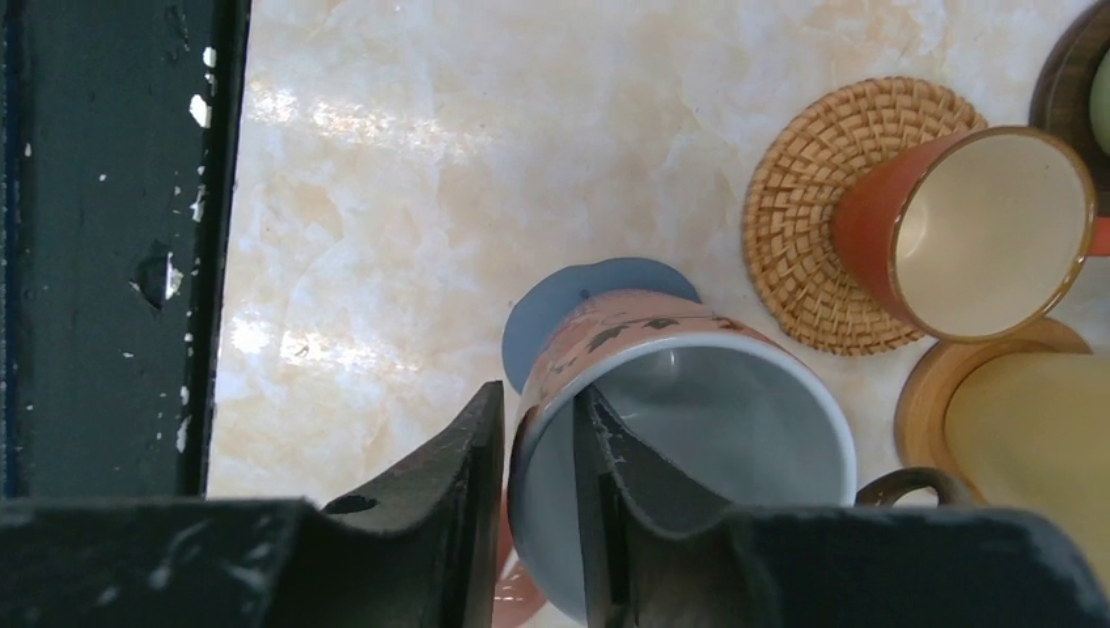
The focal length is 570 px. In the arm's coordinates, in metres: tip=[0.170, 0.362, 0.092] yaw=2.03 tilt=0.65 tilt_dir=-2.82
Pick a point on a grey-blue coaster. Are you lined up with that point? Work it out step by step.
Grey-blue coaster: pixel (622, 274)
Where the gripper would land if lowered vertically: (523, 326)
Gap right in the image: about 0.039 m
Gap up in the image: about 0.021 m
Image right, in the arm's axes = (cos(yaw), sin(yaw)) = (cos(2.03), sin(2.03)) = (-0.443, 0.896)
Image up, in the arm's axes = (-sin(yaw), cos(yaw)) = (-0.896, -0.443)
Move = gap right * image right + gap up * image up = 0.039 * (-0.443, 0.896) + 0.021 * (-0.896, -0.443) = (-0.036, 0.026) m
New position = tip + move = (0.170, 0.362) + (-0.036, 0.026) = (0.134, 0.388) m
Distance to move = sqrt((-0.036)^2 + 0.026^2) = 0.044 m
Lined up (within 0.02 m)? 0.044 >= 0.02, so no
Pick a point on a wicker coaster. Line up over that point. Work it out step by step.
Wicker coaster: pixel (884, 114)
Where the gripper would land if lowered vertically: (523, 326)
Gap right in the image: about 0.134 m
Gap up in the image: about 0.082 m
Image right, in the arm's axes = (cos(yaw), sin(yaw)) = (cos(2.03), sin(2.03)) = (-0.443, 0.896)
Image up, in the arm's axes = (-sin(yaw), cos(yaw)) = (-0.896, -0.443)
Move = gap right * image right + gap up * image up = 0.134 * (-0.443, 0.896) + 0.082 * (-0.896, -0.443) = (-0.133, 0.084) m
New position = tip + move = (0.170, 0.362) + (-0.133, 0.084) = (0.037, 0.446) m
Distance to move = sqrt((-0.133)^2 + 0.084^2) = 0.157 m
Lined up before moving (within 0.02 m)? 0.157 >= 0.02, so no
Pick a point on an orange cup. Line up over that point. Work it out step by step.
Orange cup: pixel (969, 232)
Where the gripper would land if lowered vertically: (523, 326)
Gap right in the image: about 0.152 m
Gap up in the image: about 0.040 m
Image right, in the arm's axes = (cos(yaw), sin(yaw)) = (cos(2.03), sin(2.03)) = (-0.443, 0.896)
Image up, in the arm's axes = (-sin(yaw), cos(yaw)) = (-0.896, -0.443)
Move = gap right * image right + gap up * image up = 0.152 * (-0.443, 0.896) + 0.040 * (-0.896, -0.443) = (-0.103, 0.118) m
New position = tip + move = (0.170, 0.362) + (-0.103, 0.118) = (0.067, 0.480) m
Distance to move = sqrt((-0.103)^2 + 0.118^2) = 0.157 m
Lined up before moving (within 0.02 m)? 0.157 >= 0.02, so no
